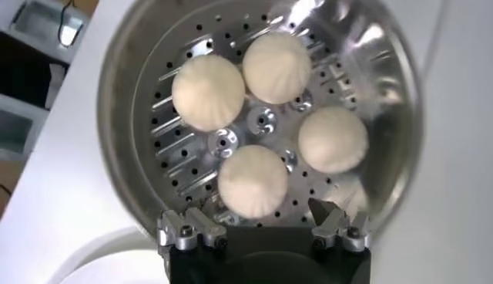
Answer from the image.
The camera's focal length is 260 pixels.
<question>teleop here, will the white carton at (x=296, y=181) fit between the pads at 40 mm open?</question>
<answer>Not visible.</answer>
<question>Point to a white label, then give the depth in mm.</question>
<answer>Not in view.</answer>
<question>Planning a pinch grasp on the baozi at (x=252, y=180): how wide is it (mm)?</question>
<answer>73 mm.</answer>
